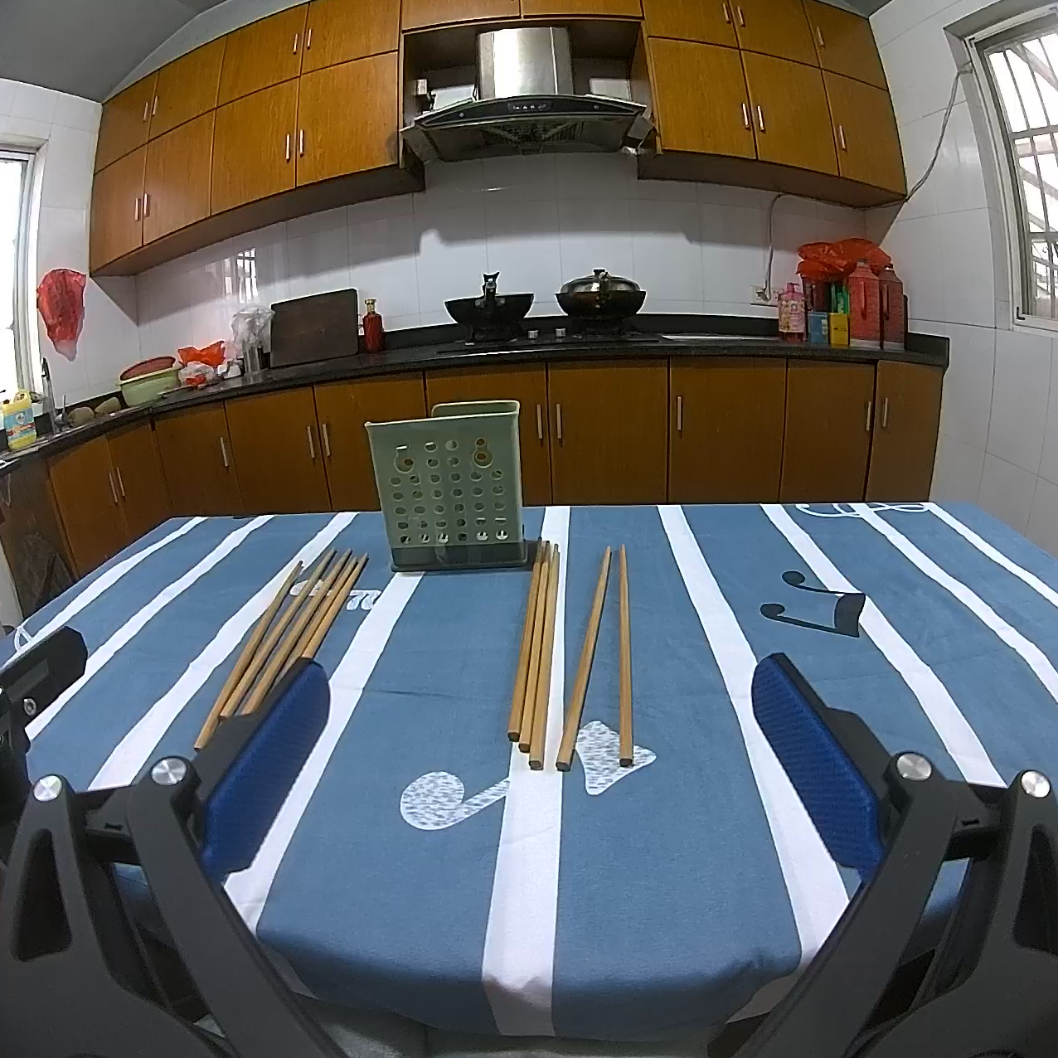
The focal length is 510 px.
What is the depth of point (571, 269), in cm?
189.6
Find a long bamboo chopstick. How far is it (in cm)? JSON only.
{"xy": [626, 640], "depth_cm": 35.0}
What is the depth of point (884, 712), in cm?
25.1
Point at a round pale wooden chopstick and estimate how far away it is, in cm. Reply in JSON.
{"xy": [271, 610], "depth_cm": 40.0}
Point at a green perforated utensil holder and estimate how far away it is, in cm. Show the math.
Position in the image: (446, 472)
Edge pixels: (378, 491), (520, 482)
Apparent size = sqrt((520 - 378)^2 + (491 - 482)^2) = 142 px
Physical size: about 12.9 cm
Distance from the camera = focal length * physical size / apparent size = 510 * 12.9 / 142 = 46.3 cm
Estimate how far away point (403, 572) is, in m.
0.470
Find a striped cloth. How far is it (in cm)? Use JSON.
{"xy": [442, 884], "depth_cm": 18.2}
